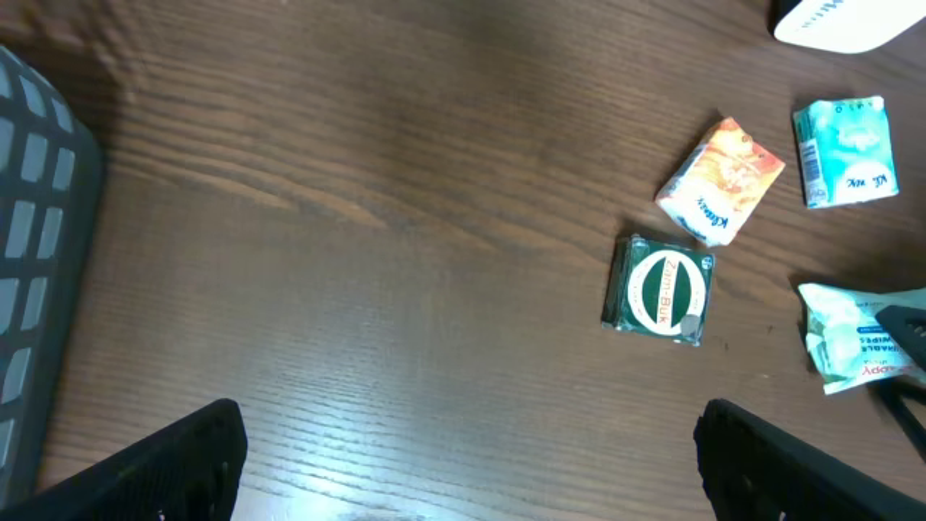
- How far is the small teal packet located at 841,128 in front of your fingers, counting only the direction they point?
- Around 0.267 m forward.
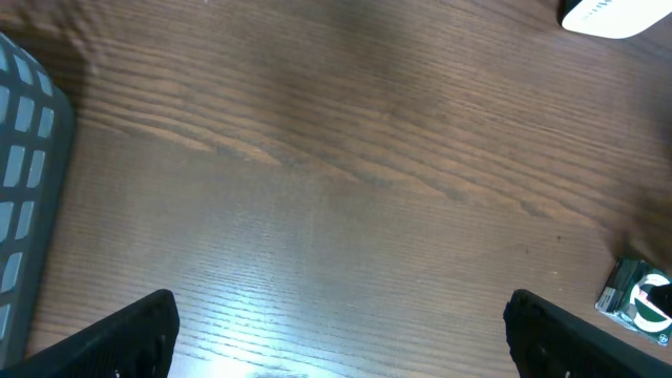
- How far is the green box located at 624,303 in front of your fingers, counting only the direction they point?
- Around 0.177 m forward.
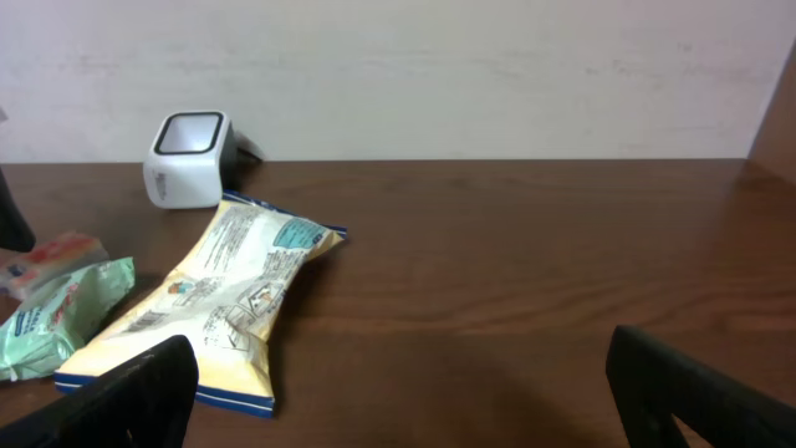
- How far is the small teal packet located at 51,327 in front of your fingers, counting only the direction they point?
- Around 0.145 m forward.
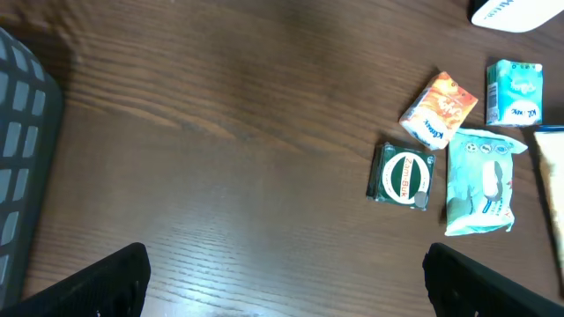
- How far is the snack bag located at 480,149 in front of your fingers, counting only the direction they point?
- Around 0.219 m forward.
